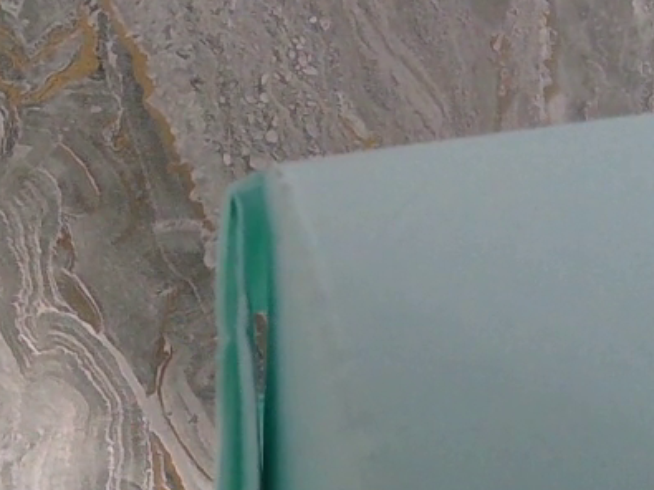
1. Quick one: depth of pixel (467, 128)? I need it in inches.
about 7.8 in
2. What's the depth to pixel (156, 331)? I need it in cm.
about 15.7 cm
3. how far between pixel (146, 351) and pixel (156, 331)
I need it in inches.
about 0.2 in
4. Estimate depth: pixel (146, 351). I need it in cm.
about 15.6 cm
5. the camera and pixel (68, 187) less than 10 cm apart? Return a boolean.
false
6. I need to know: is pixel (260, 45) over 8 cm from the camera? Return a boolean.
true
